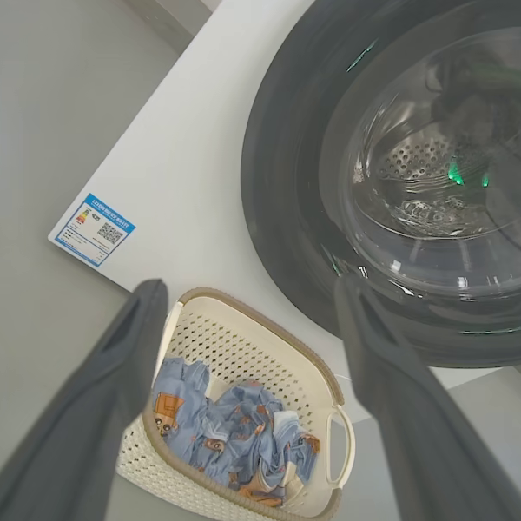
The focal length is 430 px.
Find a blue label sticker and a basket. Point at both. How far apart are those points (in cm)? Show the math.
Blue label sticker: at (98, 229), depth ~ 49.9 cm
Basket: at (217, 333), depth ~ 56.8 cm
Difference in the image plane ~ 19.1 cm
Depth difference = 56.8 - 49.9 = 6.9 cm
Distance = sqrt(difference in the image plane**2 + depth difference**2) = sqrt(19.1**2 + 6.9**2) = 20.3 cm
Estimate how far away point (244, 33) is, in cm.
35.4
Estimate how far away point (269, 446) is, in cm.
49.6
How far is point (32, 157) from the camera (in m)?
0.606
